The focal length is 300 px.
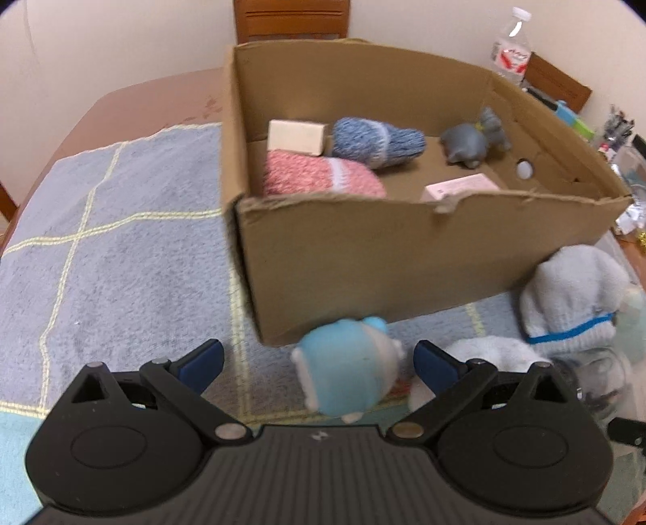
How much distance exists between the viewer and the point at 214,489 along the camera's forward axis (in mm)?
40

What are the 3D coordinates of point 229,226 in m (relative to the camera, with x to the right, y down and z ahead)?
(-0.026, -0.013, 0.082)

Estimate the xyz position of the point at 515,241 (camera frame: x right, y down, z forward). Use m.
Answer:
(0.089, -0.014, 0.116)

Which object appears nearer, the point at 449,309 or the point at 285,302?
the point at 285,302

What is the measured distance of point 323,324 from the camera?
0.475 feet

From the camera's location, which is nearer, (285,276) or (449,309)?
(285,276)

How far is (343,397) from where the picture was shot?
12.0cm

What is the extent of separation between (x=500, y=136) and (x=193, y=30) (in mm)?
973

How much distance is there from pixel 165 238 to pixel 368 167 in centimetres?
17.1

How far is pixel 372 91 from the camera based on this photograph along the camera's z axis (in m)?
0.254

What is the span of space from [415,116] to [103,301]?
0.336 meters

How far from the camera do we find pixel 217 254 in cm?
19.4

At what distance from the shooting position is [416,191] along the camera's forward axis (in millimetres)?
249

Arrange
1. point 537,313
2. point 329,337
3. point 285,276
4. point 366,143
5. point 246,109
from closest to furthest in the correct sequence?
point 285,276 < point 329,337 < point 537,313 < point 366,143 < point 246,109

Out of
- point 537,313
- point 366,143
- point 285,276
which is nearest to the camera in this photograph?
point 285,276

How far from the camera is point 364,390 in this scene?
0.120 metres

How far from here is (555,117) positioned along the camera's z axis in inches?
7.50

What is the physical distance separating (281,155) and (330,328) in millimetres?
133

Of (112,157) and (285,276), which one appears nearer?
(285,276)

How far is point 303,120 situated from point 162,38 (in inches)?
34.78

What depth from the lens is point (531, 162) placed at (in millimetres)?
239

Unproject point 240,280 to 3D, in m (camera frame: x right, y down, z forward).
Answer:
(-0.028, 0.003, 0.105)

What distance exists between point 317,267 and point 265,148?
20.8 centimetres
